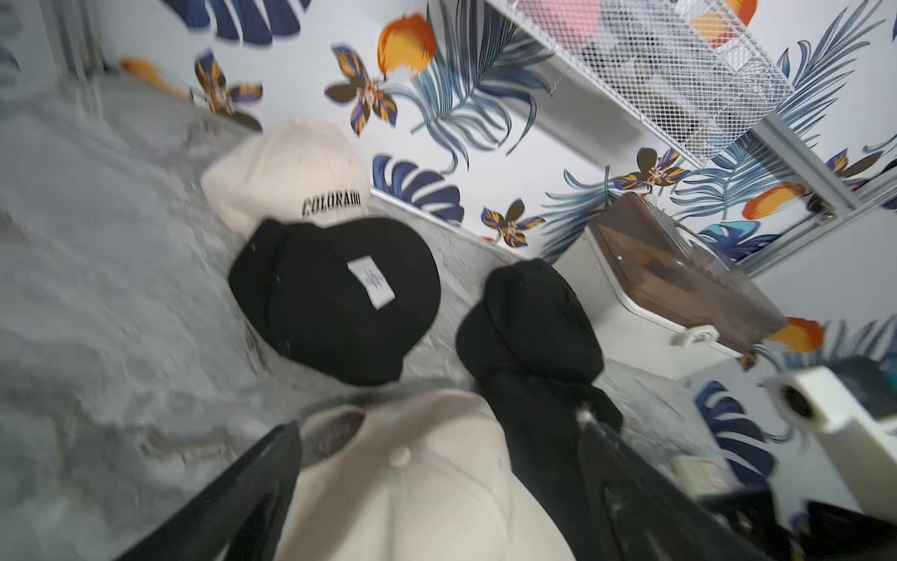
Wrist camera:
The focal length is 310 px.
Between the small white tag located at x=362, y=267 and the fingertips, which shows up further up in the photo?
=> the small white tag located at x=362, y=267
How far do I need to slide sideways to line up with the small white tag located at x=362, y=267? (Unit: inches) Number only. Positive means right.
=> -3.2
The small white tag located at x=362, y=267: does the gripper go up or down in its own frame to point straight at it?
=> down
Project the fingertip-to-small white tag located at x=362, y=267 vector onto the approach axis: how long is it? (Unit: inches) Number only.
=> 8.8
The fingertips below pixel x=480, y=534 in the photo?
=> no
